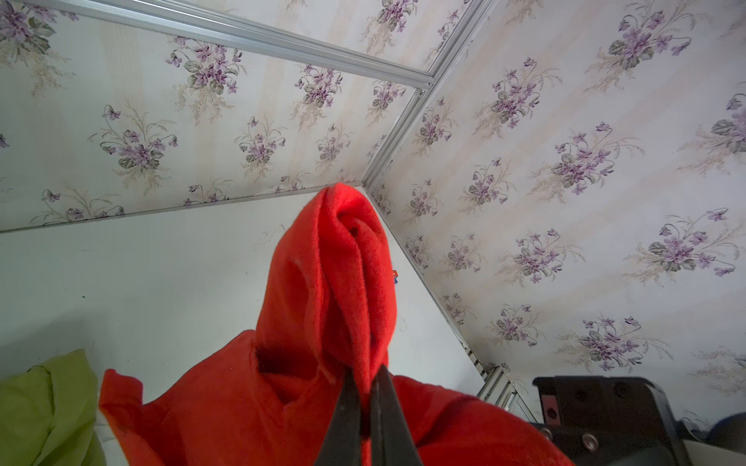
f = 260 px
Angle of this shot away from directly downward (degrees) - 47°
